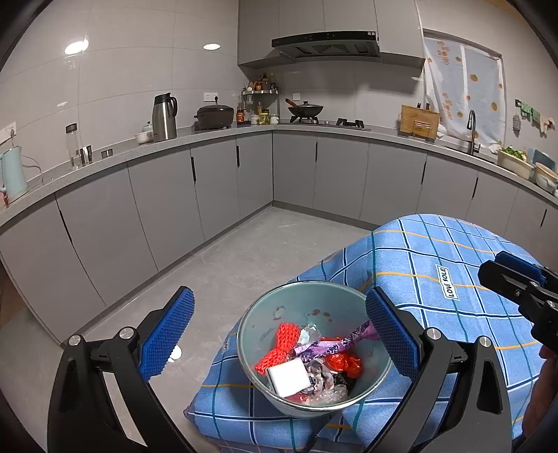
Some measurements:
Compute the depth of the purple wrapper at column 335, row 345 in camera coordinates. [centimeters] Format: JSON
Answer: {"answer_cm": 33.5}
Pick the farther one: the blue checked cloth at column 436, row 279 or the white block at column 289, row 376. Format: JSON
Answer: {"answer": "blue checked cloth"}
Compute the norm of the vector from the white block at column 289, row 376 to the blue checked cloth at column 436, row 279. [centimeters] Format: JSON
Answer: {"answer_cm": 30.8}
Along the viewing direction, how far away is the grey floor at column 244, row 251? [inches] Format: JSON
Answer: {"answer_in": 57.2}
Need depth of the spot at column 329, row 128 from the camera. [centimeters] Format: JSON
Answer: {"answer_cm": 142.5}
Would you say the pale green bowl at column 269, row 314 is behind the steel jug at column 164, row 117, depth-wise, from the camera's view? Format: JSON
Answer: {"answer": false}
